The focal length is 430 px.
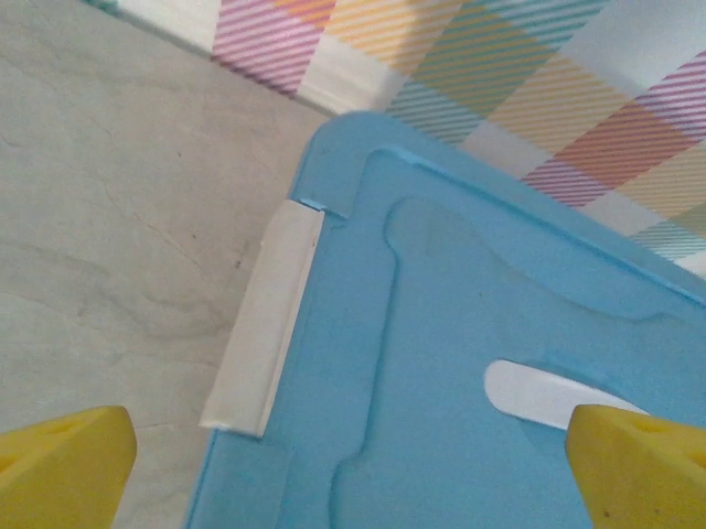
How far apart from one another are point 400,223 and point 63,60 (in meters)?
0.333

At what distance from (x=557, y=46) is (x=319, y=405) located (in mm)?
343

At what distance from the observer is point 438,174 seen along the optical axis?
0.225 metres

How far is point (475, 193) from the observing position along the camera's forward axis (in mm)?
232

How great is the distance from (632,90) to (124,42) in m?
0.444

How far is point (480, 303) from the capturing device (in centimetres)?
20.7

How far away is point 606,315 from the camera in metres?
0.241

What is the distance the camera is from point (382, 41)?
370 millimetres

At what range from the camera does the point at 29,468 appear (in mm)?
65

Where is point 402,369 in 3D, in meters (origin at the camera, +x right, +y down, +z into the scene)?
(0.023, 0.043, 0.179)

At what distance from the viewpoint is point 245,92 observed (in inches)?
16.29

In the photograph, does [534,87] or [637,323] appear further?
[534,87]

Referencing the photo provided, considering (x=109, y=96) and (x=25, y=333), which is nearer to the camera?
(x=25, y=333)

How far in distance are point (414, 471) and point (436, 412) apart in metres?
0.025

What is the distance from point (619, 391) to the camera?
0.736 ft

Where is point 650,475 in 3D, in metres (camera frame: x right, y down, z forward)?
(0.049, 0.034, 0.069)

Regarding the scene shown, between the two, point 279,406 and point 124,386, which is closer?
point 279,406
